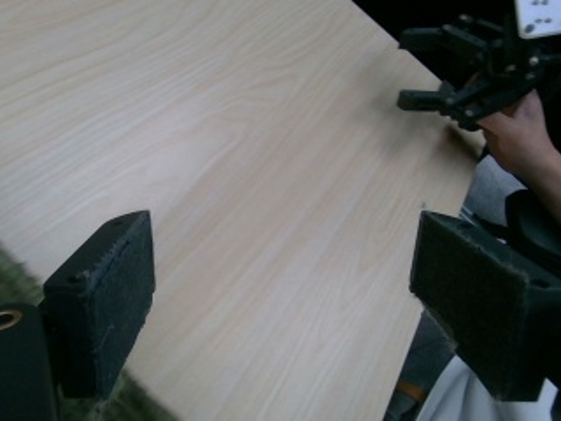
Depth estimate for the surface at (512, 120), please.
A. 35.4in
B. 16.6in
B
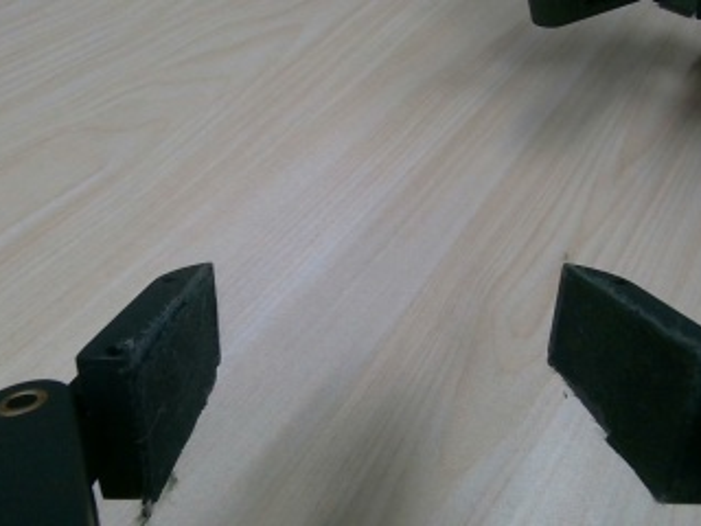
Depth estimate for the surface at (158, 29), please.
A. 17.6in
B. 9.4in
B
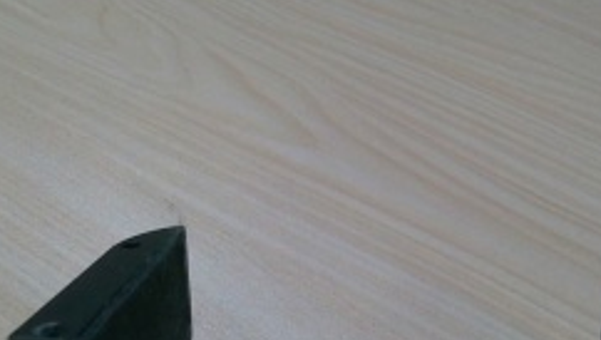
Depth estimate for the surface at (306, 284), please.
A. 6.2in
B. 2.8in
A
